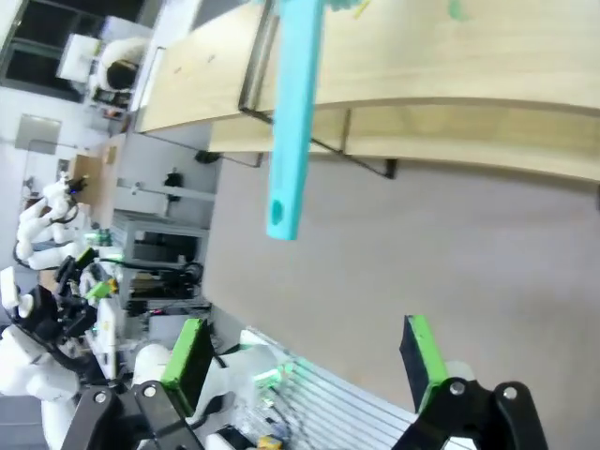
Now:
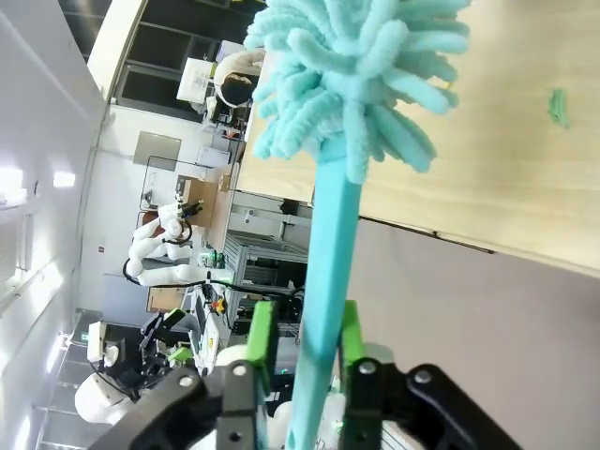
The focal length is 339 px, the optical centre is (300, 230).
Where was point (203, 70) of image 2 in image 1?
[88, 48]
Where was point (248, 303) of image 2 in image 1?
[139, 283]
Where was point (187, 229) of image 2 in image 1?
[73, 207]
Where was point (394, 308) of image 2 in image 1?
[297, 244]
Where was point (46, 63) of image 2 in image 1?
out of view
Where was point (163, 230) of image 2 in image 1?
[50, 208]
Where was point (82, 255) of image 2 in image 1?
out of view
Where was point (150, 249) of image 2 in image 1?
[38, 231]
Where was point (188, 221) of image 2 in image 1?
[75, 198]
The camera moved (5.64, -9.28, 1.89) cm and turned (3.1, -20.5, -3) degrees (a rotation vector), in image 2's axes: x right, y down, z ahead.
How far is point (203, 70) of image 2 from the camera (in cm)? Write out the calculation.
Same point in image 1: (88, 48)
Lens distortion: too large to triangulate
Estimated depth ≈ 460.1 cm
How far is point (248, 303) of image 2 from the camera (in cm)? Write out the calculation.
Same point in image 1: (139, 283)
Lens distortion: too large to triangulate
Estimated depth ≈ 270.9 cm
